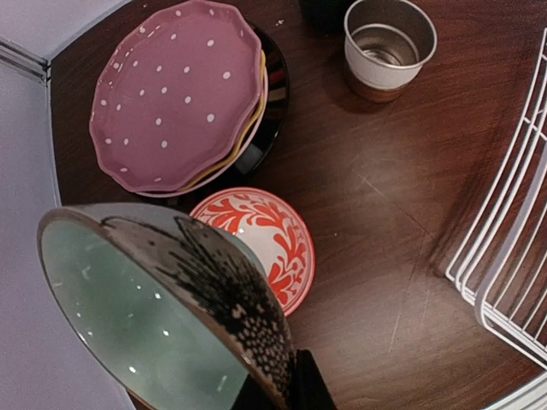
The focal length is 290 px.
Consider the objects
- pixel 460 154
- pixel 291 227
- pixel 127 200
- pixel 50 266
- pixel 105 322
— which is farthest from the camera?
pixel 127 200

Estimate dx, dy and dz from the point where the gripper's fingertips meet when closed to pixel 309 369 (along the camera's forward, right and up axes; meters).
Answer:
(-0.016, 0.007, 0.007)

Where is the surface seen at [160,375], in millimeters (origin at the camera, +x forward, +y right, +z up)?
(120, -60, -81)

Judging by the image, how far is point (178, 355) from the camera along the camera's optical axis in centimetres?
12.4

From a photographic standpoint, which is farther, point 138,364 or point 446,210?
point 446,210

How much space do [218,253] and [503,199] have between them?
306 mm

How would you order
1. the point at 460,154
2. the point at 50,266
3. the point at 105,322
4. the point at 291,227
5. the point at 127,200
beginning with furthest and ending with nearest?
the point at 127,200 > the point at 460,154 > the point at 291,227 > the point at 105,322 > the point at 50,266

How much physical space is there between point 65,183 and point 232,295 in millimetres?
385

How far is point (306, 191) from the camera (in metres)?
0.275

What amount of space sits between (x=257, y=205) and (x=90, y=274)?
137mm

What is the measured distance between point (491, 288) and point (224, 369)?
28.2 centimetres

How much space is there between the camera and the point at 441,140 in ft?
0.843

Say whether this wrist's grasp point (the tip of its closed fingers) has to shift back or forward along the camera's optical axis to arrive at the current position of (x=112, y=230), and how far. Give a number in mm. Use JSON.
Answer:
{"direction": "back", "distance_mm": 34}

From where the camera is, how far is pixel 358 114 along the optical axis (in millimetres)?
269

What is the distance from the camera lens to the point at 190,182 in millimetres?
237

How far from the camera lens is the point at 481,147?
0.820 feet

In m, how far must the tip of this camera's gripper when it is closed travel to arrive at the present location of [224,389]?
0.043

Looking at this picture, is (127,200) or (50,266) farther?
(127,200)

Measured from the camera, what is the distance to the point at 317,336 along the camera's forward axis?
0.271m

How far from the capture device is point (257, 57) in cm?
20.6

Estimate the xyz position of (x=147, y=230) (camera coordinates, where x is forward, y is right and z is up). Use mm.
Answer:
(66, -33, -4)

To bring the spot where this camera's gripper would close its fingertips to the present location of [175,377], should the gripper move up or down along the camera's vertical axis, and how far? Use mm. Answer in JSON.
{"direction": "down", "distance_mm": 28}

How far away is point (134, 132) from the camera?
0.250 meters

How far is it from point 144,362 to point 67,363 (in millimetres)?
267

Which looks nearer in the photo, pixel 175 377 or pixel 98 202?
pixel 175 377

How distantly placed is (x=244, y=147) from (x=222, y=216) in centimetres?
6.4

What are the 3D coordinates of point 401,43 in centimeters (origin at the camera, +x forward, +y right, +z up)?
(23.3, 11.8, 16.8)
